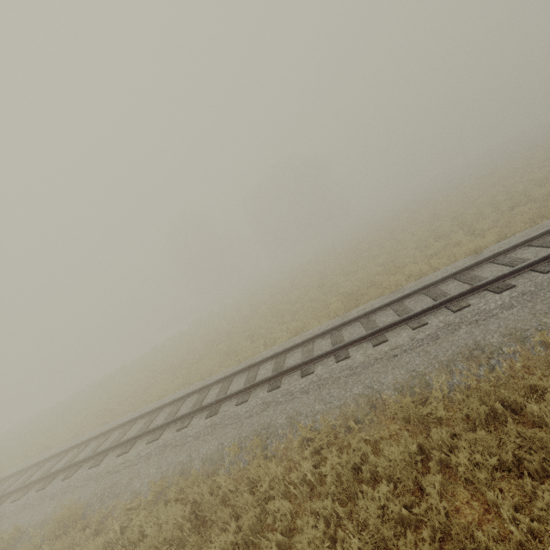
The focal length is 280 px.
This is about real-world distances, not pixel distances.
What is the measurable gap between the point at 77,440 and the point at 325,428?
1390 cm

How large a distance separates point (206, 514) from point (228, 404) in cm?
321

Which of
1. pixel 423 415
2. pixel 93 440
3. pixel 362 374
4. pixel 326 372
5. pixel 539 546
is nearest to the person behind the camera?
pixel 539 546

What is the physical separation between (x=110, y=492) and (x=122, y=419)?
19.3 feet

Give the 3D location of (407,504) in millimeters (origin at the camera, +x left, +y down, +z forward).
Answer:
(-1911, 3297, 3959)

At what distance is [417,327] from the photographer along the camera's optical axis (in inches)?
279

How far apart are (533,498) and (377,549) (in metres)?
2.09

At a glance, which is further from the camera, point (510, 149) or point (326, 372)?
point (510, 149)

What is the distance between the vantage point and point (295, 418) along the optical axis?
6484 mm

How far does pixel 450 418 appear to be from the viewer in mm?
5020

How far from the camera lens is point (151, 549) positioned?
4.99 meters

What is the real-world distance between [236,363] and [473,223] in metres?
13.8

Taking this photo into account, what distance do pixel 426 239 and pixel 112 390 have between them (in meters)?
24.6

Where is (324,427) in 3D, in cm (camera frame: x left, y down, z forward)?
(-107, 330, 595)

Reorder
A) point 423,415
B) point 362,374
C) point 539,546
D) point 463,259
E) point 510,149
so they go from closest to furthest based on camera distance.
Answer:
point 539,546 < point 423,415 < point 362,374 < point 463,259 < point 510,149

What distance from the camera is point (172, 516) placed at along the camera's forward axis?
17.7 feet

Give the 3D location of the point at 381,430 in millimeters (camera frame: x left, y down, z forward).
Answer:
(-2122, 3076, 5453)

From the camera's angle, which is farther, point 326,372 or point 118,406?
point 118,406

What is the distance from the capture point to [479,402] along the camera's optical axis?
182 inches

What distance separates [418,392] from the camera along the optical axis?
5.61 m

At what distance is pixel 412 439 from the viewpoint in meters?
5.05

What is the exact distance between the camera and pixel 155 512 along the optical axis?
6.19 metres

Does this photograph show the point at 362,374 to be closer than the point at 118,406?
Yes
